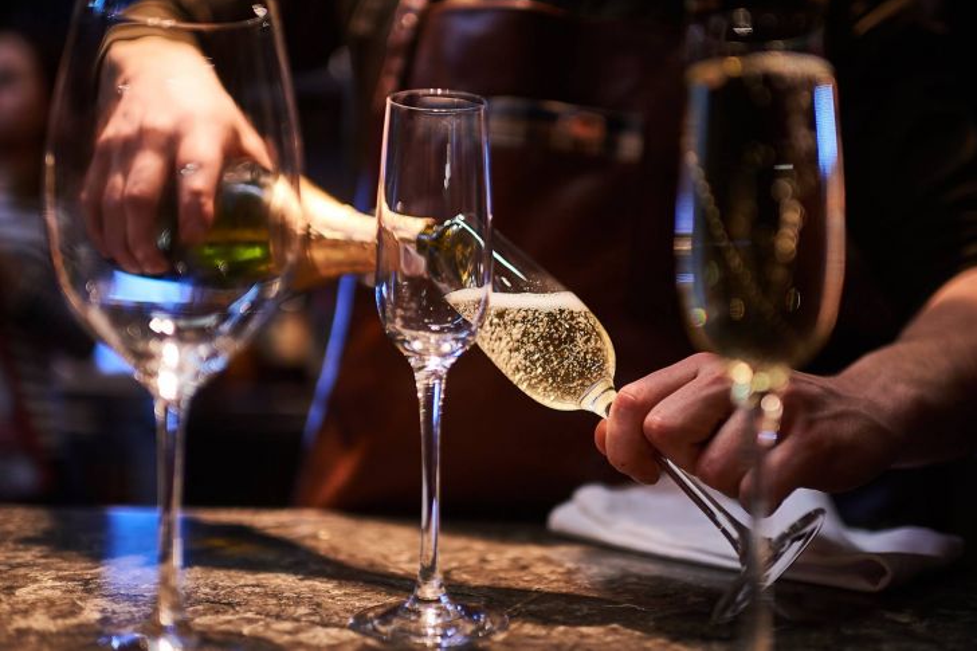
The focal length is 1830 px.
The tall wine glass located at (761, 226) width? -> approx. 0.055m
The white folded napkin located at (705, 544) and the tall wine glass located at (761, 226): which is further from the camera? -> the white folded napkin
